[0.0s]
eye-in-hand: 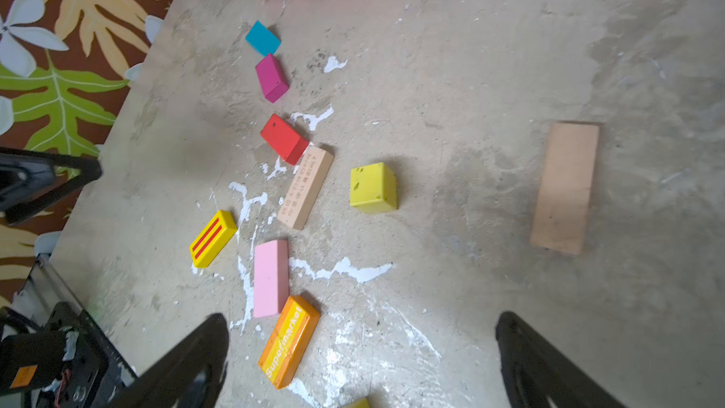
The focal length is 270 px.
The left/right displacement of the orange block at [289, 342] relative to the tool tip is 5.5 centimetres to the left.
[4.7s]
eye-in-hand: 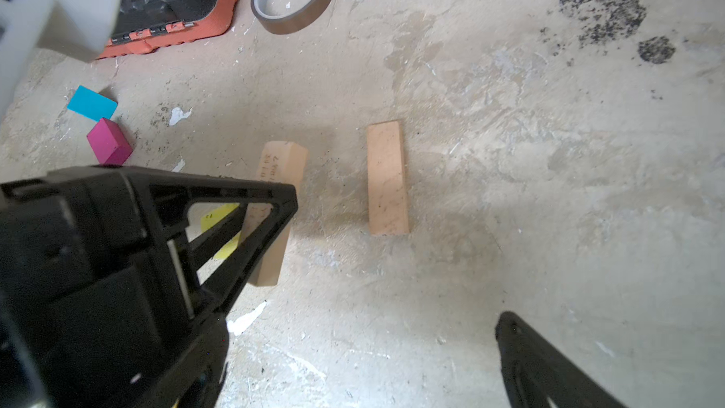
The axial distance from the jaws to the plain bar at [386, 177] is 10.3 centimetres.
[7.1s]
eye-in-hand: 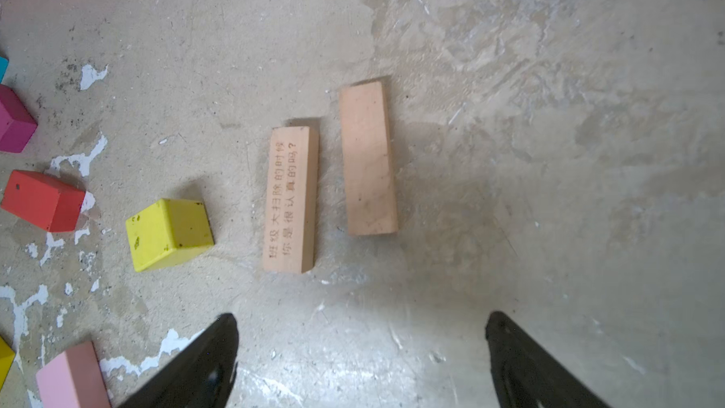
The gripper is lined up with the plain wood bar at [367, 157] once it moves 0.6 centimetres to the right and 3.2 centimetres up.
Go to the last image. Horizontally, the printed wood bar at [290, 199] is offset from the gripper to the left.
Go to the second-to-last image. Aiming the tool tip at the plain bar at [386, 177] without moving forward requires 2.0 centimetres to the right and 0.2 centimetres up.
